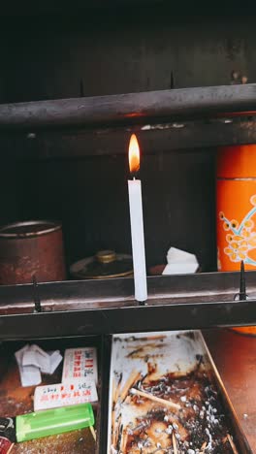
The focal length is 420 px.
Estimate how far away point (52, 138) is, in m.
0.481
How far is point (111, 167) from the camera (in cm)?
50.4
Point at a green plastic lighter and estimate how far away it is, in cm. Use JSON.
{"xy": [53, 421], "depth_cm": 32.6}
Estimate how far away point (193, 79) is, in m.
0.471
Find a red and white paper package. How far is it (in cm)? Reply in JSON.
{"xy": [64, 394], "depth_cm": 35.5}
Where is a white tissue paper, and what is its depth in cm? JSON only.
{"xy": [36, 364], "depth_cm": 38.8}
